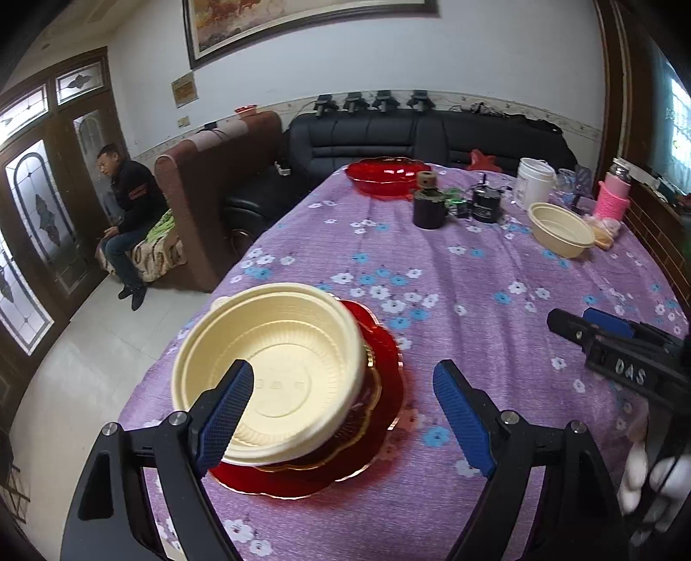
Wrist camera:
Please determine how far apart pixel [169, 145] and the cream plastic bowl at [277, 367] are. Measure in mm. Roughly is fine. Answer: 2883mm
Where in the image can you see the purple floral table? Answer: [475, 276]
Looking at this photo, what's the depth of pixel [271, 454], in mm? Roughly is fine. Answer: 118mm
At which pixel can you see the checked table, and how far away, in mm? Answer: No checked table in view
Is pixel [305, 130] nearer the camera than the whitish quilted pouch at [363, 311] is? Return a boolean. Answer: Not visible
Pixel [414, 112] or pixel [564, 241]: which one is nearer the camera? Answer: Pixel [564, 241]
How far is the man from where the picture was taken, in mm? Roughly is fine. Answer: 1341mm
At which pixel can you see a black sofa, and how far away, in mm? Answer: [389, 134], 1298mm
